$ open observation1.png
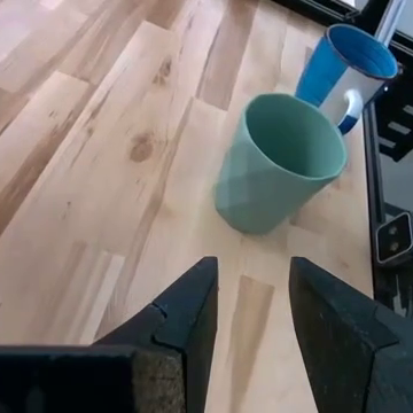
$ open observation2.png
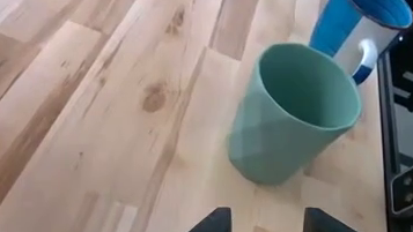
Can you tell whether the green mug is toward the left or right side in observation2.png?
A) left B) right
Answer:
B) right
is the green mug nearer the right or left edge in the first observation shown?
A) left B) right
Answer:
B) right
